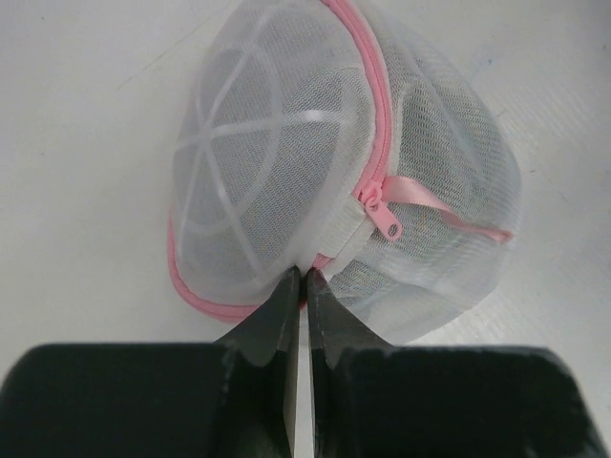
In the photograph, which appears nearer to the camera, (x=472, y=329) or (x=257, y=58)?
(x=257, y=58)

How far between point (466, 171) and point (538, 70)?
15.1cm

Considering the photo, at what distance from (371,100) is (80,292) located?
0.22m

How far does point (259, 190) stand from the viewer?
6.37 inches

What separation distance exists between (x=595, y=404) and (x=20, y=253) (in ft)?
1.26

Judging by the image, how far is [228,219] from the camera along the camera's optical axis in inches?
6.84

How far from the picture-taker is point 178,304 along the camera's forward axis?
241mm

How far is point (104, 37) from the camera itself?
0.839ft

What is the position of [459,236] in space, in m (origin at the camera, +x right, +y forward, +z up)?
(0.068, 0.167, -0.001)

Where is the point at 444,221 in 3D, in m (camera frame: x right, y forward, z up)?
(0.059, 0.162, 0.006)

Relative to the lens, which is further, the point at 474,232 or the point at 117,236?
the point at 117,236

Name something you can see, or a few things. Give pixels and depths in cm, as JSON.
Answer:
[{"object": "bag", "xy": [315, 162], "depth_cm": 14.8}]

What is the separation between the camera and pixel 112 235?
0.25 meters

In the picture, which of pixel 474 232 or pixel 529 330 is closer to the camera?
pixel 474 232

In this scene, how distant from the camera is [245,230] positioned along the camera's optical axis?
0.17m

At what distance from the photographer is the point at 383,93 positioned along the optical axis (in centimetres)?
14.3

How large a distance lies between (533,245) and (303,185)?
0.18 metres

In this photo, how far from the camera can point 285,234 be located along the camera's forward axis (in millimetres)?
154
